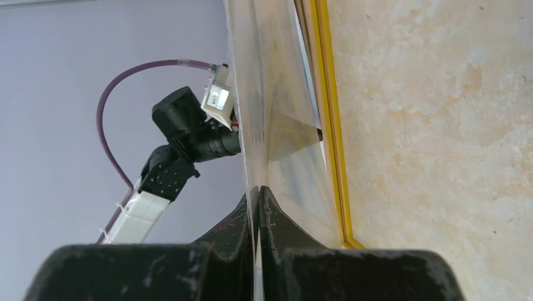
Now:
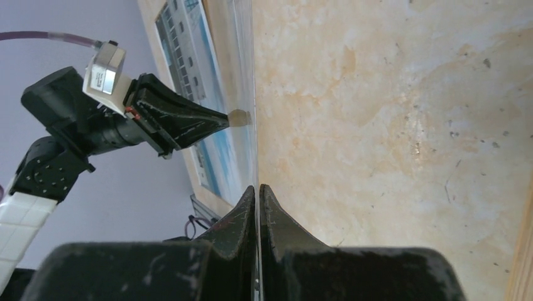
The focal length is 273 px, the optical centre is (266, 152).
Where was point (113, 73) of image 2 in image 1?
[227, 92]
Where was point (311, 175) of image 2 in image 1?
[414, 193]
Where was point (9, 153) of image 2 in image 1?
[125, 157]
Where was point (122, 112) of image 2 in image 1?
[229, 126]
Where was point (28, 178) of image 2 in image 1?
[152, 180]
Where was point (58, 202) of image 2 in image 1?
[170, 201]
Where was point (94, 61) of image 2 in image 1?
[213, 82]
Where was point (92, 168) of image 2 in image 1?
[197, 174]
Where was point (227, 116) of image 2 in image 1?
[320, 131]
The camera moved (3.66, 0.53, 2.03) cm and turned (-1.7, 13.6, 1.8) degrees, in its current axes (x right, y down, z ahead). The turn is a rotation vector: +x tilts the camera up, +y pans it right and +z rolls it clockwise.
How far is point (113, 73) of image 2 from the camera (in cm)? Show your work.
Match in image 1: (227, 92)
Lens distortion: small
With the camera's turn undone = (227, 92) rotated by (1.7, -13.6, -1.8) degrees = (154, 82)
Disparity in x = 154 - 113 = 41 px
Pixels from centre = 154 - 266 = -112 px
Depth = (focal length * move right - pixels from centre * move ahead) / disparity = (273 * 3.66 - (-112) * 2.03) / 41 = (999.18 - (-227.36)) / 41 = 1226.54 / 41 = 29.9 cm
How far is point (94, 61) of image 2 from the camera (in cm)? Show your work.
Match in image 1: (213, 82)
Lens distortion: small
With the camera's turn undone = (213, 82) rotated by (1.7, -13.6, -1.8) degrees = (138, 70)
Disparity in x = 138 - 94 = 44 px
Pixels from centre = 138 - 266 = -128 px
Depth = (focal length * move right - pixels from centre * move ahead) / disparity = (273 * 3.66 - (-128) * 2.03) / 44 = (999.18 - (-259.84)) / 44 = 1259.02 / 44 = 28.6 cm
